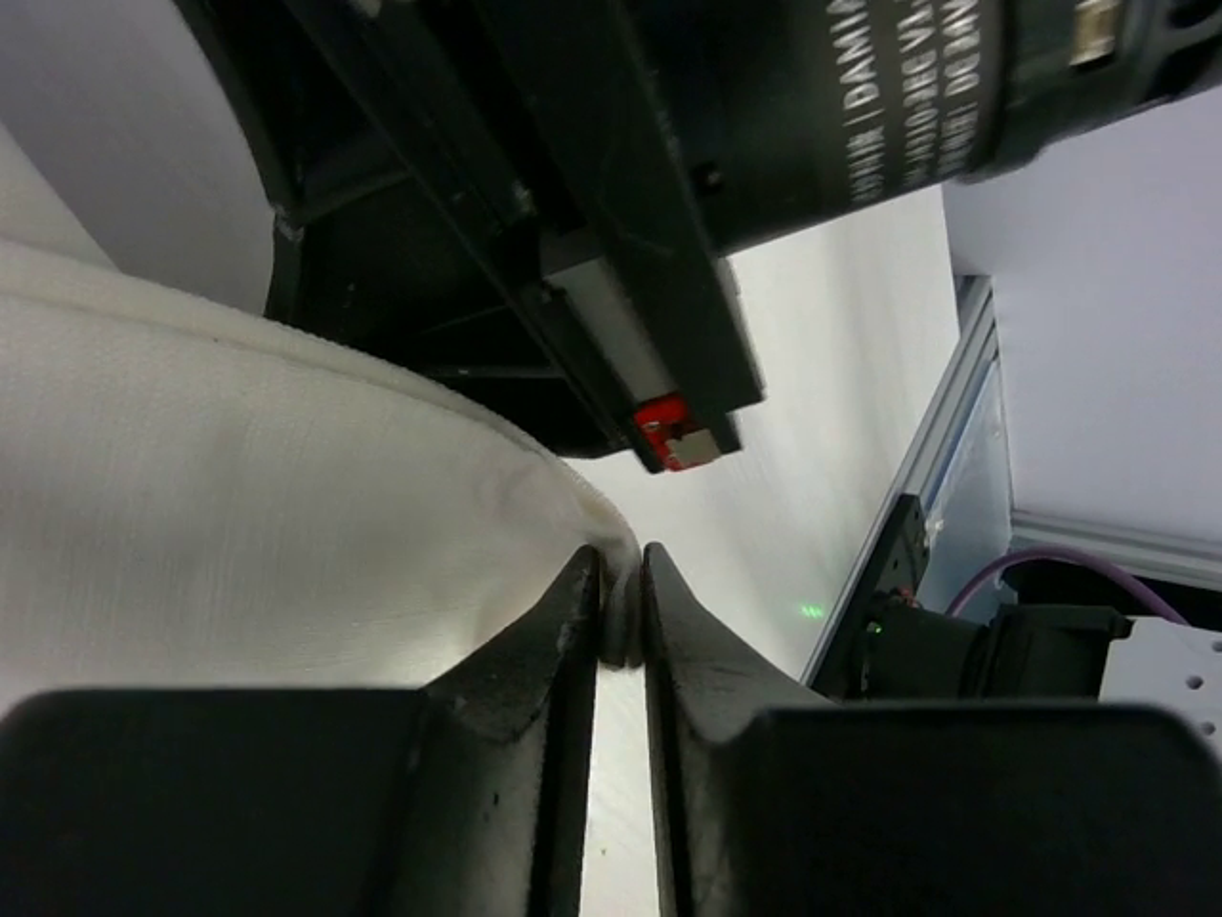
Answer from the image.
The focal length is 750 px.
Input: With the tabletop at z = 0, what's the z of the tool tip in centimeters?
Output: I'd estimate 6.6 centimeters.
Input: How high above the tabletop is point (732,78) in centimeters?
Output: Its height is 11.5 centimeters.
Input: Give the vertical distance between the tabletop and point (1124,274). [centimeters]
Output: Its height is 8.7 centimeters.
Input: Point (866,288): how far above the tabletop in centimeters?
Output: Its height is 0.0 centimeters.
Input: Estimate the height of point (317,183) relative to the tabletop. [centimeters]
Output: It's 7.4 centimeters up.
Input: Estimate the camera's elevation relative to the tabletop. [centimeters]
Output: The camera is at 15.8 centimeters.
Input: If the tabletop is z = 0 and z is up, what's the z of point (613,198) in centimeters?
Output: It's 10.8 centimeters up.
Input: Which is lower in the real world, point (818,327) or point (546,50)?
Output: Point (818,327) is lower.
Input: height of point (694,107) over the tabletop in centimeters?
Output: Its height is 11.2 centimeters.
